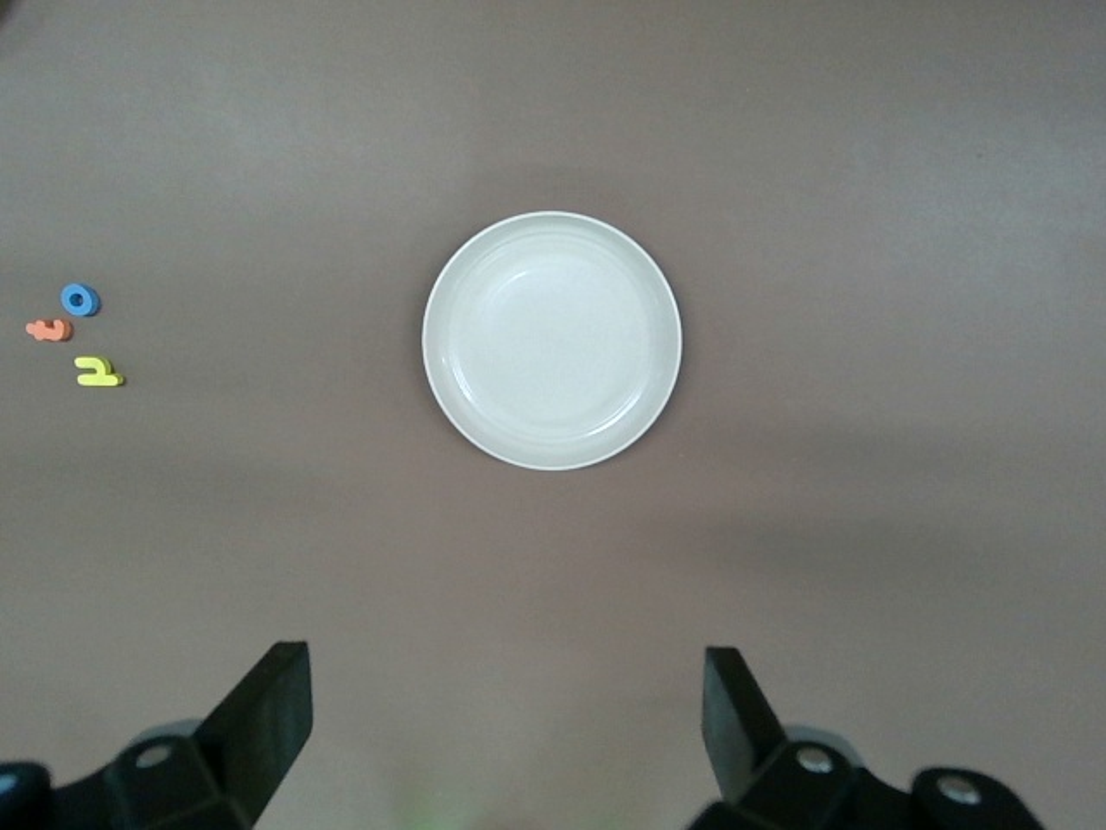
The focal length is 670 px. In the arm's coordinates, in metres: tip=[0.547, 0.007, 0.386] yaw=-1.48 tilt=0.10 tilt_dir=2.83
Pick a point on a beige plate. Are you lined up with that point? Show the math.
Beige plate: pixel (553, 339)
Spot straight below the gripper: (557, 393)
Gap right in the image: about -0.002 m
Gap up in the image: about 0.043 m
Image right, in the arm's axes = (cos(yaw), sin(yaw)) = (cos(-1.48), sin(-1.48)) = (0.091, -0.996)
Image up, in the arm's axes = (-sin(yaw), cos(yaw)) = (0.996, 0.091)
Move = gap right * image right + gap up * image up = -0.002 * (0.091, -0.996) + 0.043 * (0.996, 0.091) = (0.043, 0.006) m
New position = tip + move = (0.547, 0.007) + (0.043, 0.006) = (0.590, 0.013) m
Distance to move = sqrt(0.043^2 + 0.006^2) = 0.043 m
Lined up (within 0.02 m)? 0.043 >= 0.02, so no
